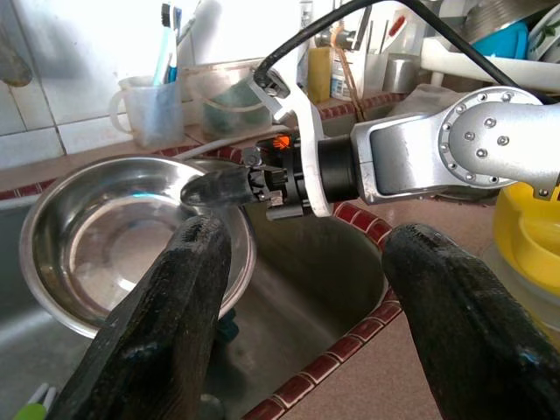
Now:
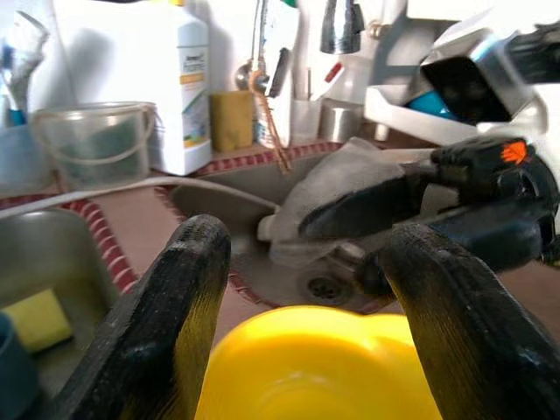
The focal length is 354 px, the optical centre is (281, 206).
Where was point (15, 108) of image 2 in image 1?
[171, 65]
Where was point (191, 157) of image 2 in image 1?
hidden
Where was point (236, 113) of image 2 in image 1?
[320, 68]
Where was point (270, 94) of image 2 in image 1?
[355, 48]
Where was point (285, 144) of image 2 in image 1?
[360, 96]
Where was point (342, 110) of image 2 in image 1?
[402, 62]
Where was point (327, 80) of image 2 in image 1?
[391, 33]
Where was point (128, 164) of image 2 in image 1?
[261, 112]
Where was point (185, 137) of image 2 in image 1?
hidden
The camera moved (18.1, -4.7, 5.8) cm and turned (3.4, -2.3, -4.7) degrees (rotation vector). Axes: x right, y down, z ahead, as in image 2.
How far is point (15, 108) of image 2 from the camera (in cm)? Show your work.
Same point in image 1: (171, 65)
Lens distortion: small
With the camera's turn undone = (171, 65) rotated by (-3.4, 2.3, 4.7) degrees = (199, 83)
Shift in x = 199 - 15 = 184 px
Pixels from centre = 199 - 281 = -82 px
Depth = (focal length * move right - pixels from centre * move ahead) / shift = (354 * 18.1 - (-82) * 5.8) / 184 = (6407.4 - (-475.6)) / 184 = 6883 / 184 = 37.4 cm
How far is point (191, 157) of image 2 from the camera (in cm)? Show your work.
Same point in image 1: hidden, so can't triangulate
Depth by eye: about 47.6 cm
